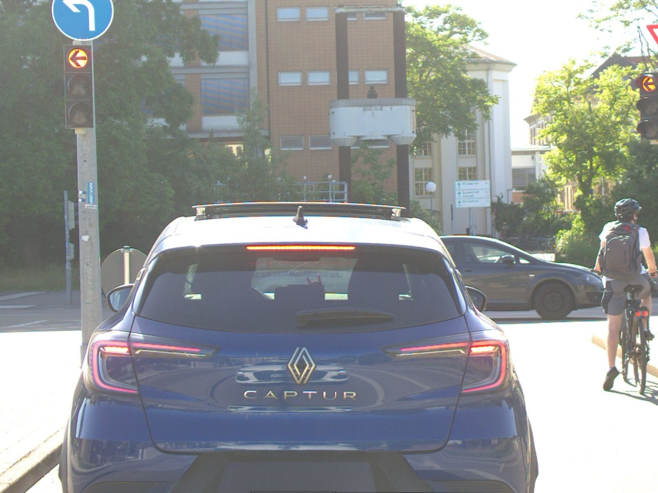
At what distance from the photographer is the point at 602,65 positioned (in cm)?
6882

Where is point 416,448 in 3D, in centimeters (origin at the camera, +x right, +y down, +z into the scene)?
(30, 69, 484)

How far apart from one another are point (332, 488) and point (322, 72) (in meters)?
75.5

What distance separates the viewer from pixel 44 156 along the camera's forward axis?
167 feet

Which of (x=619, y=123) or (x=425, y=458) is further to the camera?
(x=619, y=123)

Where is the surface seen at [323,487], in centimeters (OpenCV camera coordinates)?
(-2, 84, 496)

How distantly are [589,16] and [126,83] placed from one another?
82.5 ft

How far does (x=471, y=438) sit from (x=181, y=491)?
1024mm

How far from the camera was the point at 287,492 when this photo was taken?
189 inches

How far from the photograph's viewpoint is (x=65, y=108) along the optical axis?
52.9m

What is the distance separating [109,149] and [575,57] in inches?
1388

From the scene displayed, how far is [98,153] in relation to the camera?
172 feet

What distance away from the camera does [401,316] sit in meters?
5.03

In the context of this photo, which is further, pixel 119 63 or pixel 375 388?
pixel 119 63

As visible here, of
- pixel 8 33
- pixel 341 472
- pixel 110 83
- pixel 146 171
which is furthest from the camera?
pixel 110 83

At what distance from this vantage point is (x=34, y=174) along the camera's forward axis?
50.8 m

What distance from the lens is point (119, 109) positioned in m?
53.3

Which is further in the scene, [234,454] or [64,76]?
[64,76]

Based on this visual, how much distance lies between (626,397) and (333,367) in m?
8.26

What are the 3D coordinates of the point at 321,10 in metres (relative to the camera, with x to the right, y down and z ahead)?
(-0.42, -13.22, 79.58)

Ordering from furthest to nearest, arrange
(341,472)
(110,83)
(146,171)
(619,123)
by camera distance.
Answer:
(619,123), (110,83), (146,171), (341,472)

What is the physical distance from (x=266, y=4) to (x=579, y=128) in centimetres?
1883

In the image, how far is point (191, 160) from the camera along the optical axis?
60.7 meters
